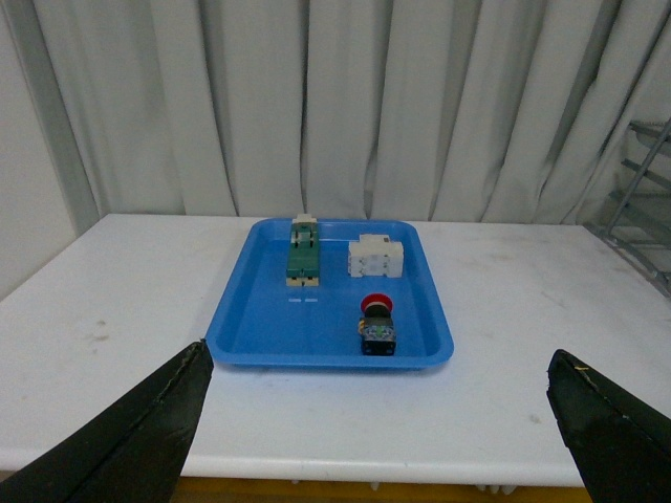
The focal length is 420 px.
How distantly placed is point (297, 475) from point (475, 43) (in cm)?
57.9

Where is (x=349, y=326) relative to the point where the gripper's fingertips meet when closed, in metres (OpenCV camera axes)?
(0.009, 0.063, 0.410)

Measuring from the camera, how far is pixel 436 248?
0.681 metres

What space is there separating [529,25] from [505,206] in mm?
279

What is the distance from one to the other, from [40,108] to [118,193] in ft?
0.560

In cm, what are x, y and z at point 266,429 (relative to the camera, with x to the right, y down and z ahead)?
(-6.3, 15.8, 38.5)

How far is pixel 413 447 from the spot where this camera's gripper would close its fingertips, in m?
0.314

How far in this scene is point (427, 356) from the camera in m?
0.429

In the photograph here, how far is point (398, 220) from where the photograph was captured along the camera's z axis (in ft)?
2.473

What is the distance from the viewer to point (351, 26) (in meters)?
0.571

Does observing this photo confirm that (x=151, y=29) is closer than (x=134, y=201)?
Yes

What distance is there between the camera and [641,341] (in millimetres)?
505

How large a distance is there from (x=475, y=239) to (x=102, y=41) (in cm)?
64.5

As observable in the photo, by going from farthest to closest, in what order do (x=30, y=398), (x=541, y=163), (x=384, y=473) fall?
(x=541, y=163), (x=30, y=398), (x=384, y=473)

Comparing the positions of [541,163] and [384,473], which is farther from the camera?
[541,163]

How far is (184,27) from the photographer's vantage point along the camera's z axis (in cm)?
57.5

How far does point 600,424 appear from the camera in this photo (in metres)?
0.082

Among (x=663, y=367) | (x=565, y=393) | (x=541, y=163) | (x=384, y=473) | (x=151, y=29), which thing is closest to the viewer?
(x=565, y=393)

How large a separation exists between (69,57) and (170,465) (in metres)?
0.707

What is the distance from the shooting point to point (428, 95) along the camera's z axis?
618 mm

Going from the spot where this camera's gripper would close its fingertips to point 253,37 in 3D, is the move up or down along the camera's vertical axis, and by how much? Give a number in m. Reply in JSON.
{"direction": "up", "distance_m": 0.329}

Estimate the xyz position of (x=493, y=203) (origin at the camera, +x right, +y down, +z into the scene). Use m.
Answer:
(0.274, -0.093, 0.722)

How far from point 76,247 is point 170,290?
0.717 ft

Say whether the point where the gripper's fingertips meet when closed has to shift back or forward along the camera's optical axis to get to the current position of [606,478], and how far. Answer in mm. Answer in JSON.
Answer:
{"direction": "back", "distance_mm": 21}

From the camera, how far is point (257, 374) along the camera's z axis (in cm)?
44.3

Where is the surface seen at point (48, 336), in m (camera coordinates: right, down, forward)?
(-0.337, 0.093, 0.487)

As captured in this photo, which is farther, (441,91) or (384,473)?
(441,91)
